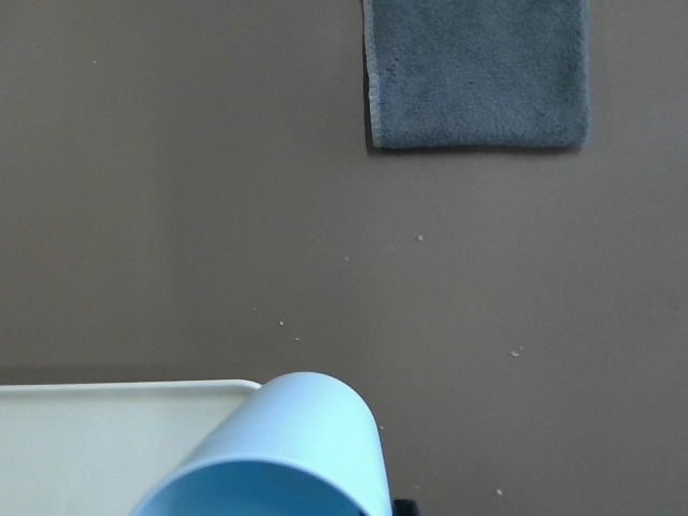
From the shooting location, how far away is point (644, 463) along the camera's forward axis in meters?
0.272

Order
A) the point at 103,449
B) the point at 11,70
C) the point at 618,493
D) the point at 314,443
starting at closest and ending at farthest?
the point at 314,443 < the point at 618,493 < the point at 103,449 < the point at 11,70

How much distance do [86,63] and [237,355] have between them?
20.8 cm

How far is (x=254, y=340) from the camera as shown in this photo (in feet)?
0.969

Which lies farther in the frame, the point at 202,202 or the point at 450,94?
the point at 202,202

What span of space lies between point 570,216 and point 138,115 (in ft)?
0.876

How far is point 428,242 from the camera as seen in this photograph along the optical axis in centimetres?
29.0

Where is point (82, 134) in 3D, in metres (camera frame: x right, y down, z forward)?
(-0.166, -0.077, 0.312)

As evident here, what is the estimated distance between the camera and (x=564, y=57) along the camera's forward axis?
0.278m

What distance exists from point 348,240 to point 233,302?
7.8cm

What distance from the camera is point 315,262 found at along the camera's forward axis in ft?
0.968

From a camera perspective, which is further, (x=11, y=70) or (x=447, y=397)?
(x=11, y=70)

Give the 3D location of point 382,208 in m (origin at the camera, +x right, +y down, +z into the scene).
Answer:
(0.022, -0.029, 0.294)

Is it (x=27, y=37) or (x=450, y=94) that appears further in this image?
(x=27, y=37)

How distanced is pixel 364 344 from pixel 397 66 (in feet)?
0.533

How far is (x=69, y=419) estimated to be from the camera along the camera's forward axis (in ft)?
0.984

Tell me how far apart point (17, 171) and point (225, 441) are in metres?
0.249

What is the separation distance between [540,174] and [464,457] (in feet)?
0.548

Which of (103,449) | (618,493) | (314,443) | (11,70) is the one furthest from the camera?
(11,70)

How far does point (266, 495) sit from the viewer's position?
20.6 cm

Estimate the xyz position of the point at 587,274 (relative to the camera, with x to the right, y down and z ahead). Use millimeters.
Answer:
(137, 10, 281)

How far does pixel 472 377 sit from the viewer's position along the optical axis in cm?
28.3

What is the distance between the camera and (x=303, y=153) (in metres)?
0.299
